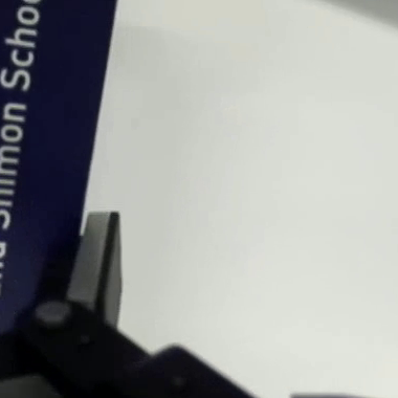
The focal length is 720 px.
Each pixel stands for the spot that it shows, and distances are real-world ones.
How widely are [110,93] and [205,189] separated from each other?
0.133 feet

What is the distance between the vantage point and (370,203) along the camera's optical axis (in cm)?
23.1

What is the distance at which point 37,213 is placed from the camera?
14.7 cm

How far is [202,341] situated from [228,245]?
3.1 cm

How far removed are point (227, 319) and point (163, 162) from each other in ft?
0.18

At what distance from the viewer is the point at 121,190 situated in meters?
0.21

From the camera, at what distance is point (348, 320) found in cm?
23.9

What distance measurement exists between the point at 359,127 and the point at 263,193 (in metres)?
0.04

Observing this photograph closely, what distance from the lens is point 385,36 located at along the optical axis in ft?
0.72

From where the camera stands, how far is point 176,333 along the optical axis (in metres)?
0.22

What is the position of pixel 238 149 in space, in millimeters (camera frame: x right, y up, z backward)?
(12, 15, -214)

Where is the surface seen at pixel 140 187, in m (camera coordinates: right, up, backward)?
(-0.017, 0.003, -0.208)

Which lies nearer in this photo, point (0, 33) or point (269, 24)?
point (0, 33)

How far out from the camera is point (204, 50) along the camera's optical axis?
20.4 centimetres

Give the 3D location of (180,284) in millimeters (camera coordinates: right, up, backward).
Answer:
(-6, -26, -219)

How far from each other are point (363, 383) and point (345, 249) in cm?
4.8

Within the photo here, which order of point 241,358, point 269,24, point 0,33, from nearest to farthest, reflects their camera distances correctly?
point 0,33
point 269,24
point 241,358

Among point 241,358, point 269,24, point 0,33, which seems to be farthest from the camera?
point 241,358

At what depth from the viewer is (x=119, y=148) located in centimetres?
20.4

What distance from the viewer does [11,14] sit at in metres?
0.14

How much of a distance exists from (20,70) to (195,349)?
0.12m
